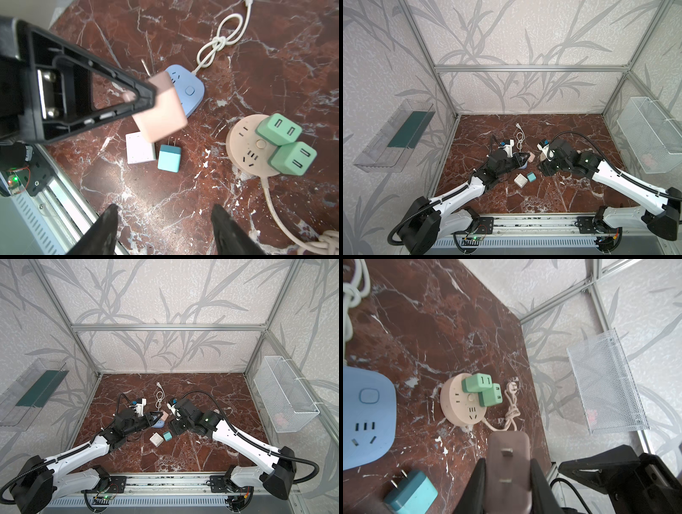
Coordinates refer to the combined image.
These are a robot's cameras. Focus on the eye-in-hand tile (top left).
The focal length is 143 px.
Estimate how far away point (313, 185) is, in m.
0.245
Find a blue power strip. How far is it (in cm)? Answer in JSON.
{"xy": [186, 88], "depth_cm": 28.9}
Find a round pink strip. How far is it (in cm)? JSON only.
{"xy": [249, 145], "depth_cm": 24.9}
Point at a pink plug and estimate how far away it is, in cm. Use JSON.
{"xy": [161, 110], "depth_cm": 11.6}
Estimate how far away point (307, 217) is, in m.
0.238
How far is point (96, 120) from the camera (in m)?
0.103
